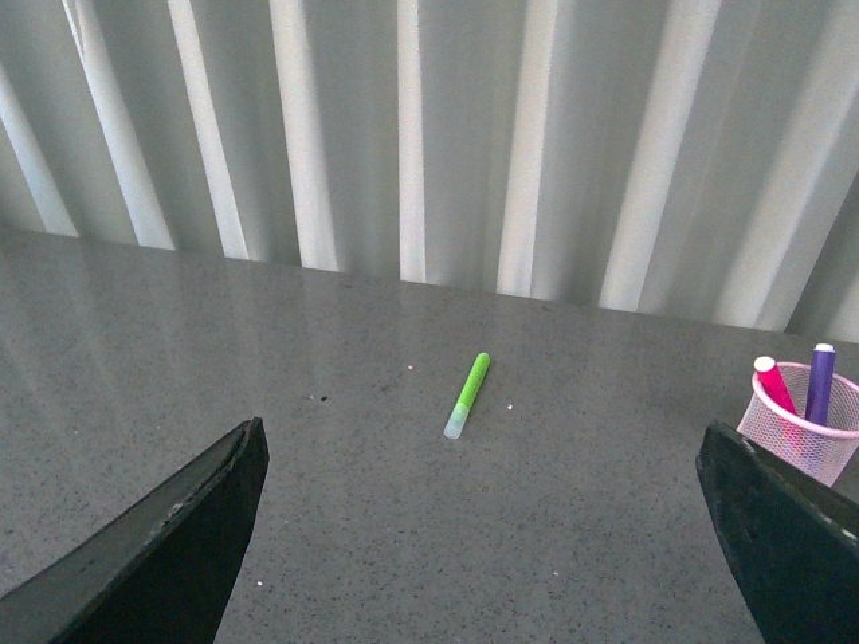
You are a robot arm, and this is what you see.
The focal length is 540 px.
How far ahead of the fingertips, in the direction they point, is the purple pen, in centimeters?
approximately 27.8 cm

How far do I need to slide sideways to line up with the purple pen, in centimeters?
30.6 cm right

